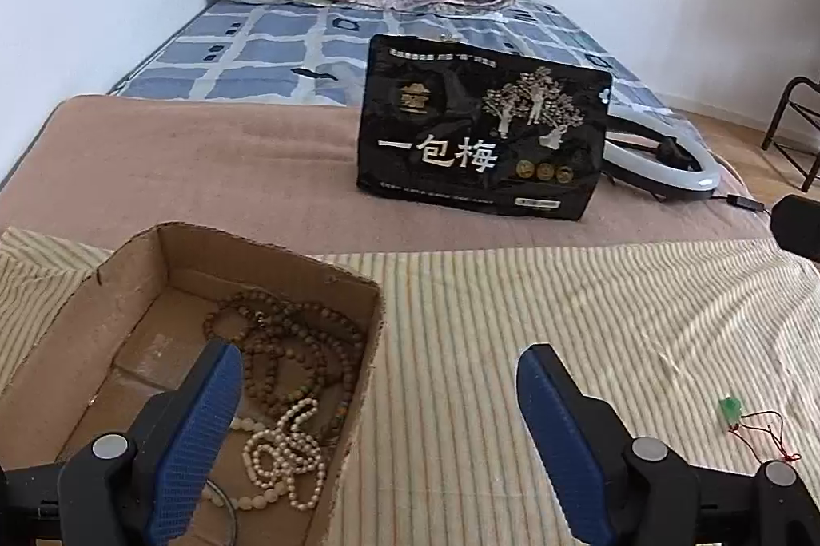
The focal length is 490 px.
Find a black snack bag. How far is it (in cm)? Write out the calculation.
Pixel: (468, 128)
Endpoints: (470, 208), (493, 51)
Size in the image = √((493 − 470)² + (208 − 51)²) = 159 px
True size ≈ 15.1 cm
Depth = focal length × true size ÷ size in the image = 490 × 15.1 ÷ 159 = 46.5 cm
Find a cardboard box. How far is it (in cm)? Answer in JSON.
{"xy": [126, 337], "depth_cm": 29.7}
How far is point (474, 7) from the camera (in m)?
1.133
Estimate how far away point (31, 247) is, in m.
0.352
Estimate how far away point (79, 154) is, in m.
0.475
